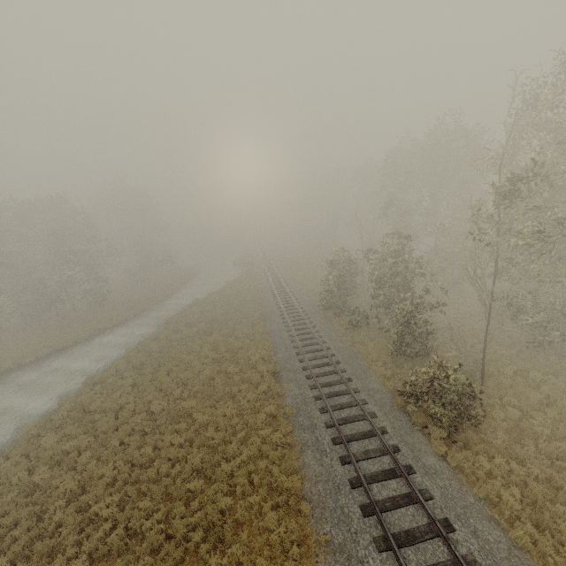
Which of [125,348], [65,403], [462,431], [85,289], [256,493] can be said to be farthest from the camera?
[85,289]

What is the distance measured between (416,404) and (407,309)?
5.50m

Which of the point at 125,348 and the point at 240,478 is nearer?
the point at 240,478

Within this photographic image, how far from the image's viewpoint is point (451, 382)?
38.5 ft

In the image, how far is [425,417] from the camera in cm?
1298

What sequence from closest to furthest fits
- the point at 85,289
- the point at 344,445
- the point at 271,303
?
the point at 344,445, the point at 271,303, the point at 85,289

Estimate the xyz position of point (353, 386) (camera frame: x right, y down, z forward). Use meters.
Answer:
(3.92, 5.74, 15.77)

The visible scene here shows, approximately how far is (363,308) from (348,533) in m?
16.2

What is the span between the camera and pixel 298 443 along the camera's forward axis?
1264 cm

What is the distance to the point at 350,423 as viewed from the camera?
1316 centimetres

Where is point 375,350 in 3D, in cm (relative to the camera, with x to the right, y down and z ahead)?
(660, 483, 2022)

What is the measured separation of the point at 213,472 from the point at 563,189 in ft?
76.5

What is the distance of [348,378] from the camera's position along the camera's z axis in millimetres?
16344

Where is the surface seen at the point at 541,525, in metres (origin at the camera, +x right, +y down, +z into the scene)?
(8.16, 7.66, 8.93)

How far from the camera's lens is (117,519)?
1039cm

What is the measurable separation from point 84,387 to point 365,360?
19.3 meters

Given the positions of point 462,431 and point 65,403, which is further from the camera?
point 65,403

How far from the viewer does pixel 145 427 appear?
14.7 meters

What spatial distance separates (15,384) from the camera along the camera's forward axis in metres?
21.8

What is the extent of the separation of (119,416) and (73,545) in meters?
6.47
